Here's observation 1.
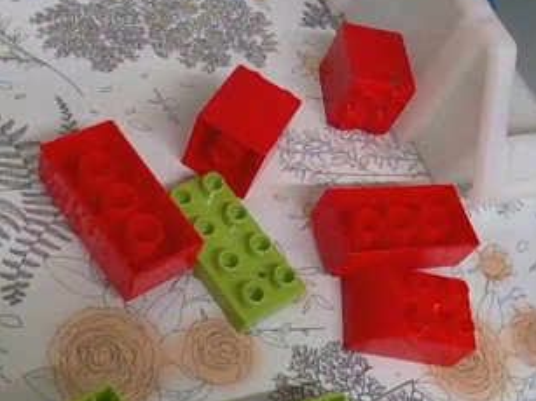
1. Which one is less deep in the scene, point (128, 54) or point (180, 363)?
point (180, 363)
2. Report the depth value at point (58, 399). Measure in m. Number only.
0.219
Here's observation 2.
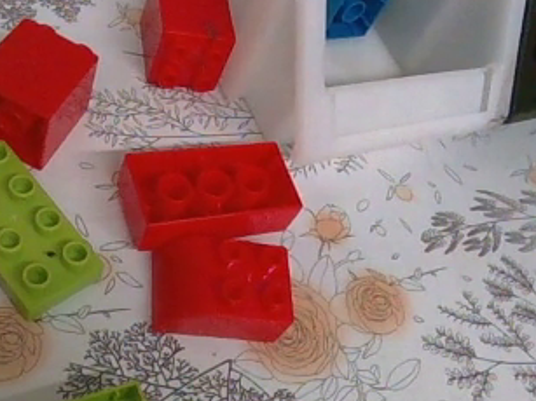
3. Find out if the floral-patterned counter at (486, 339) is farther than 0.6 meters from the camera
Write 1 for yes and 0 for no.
0
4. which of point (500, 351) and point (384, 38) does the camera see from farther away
point (384, 38)
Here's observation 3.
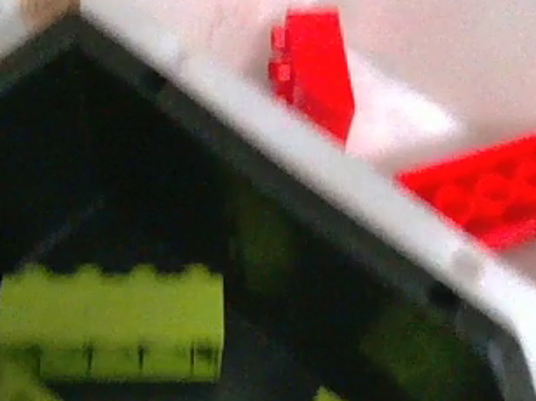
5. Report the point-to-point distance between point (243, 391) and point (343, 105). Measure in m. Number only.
0.101
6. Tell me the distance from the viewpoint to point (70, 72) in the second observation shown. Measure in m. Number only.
0.249
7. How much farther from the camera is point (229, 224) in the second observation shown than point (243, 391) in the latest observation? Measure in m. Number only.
0.045
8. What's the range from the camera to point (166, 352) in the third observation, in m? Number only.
0.190
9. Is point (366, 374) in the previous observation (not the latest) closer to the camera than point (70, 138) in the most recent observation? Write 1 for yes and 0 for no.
0
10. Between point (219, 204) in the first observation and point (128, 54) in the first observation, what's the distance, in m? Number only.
0.095
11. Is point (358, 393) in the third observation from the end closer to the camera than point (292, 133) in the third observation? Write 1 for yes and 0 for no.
0
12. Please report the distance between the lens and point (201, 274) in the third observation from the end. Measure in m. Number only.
0.260
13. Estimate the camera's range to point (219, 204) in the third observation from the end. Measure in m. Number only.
0.275
